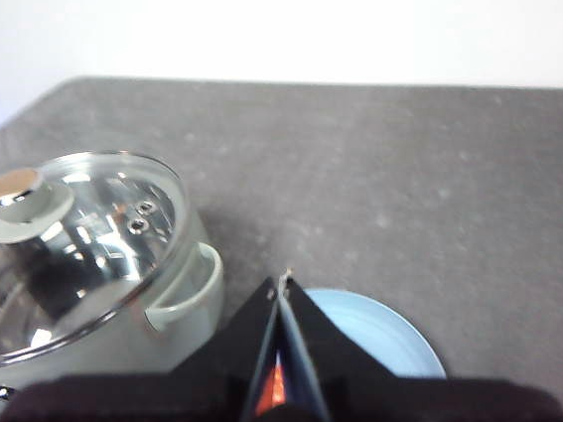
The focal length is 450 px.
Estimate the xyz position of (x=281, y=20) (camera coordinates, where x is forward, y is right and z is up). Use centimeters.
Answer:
(76.9, 0.0, 33.0)

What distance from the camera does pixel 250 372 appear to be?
0.080 m

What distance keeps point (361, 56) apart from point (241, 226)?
398mm

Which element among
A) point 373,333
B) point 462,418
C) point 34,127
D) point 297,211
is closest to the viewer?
point 462,418

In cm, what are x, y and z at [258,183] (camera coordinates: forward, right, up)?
(61.6, -3.2, 3.8)

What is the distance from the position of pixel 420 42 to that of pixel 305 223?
1.259 ft

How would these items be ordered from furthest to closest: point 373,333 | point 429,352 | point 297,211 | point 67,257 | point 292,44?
point 292,44 → point 297,211 → point 67,257 → point 373,333 → point 429,352

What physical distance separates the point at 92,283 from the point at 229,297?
151mm

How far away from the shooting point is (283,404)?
0.090 metres

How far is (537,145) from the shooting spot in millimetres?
582

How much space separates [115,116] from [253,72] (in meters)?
0.273

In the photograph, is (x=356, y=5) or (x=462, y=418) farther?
(x=356, y=5)

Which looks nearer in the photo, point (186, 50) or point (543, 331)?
point (543, 331)

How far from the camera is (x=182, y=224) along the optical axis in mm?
362

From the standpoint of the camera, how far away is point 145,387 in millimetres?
56

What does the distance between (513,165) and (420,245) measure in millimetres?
183

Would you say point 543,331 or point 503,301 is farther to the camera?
point 503,301

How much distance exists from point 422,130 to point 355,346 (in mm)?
606

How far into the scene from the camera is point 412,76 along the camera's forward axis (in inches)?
29.72

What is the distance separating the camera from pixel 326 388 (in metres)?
0.072

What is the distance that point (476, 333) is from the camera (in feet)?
1.318

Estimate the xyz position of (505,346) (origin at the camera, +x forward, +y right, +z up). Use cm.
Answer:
(38.8, 19.2, -11.6)

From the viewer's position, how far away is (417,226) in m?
0.508
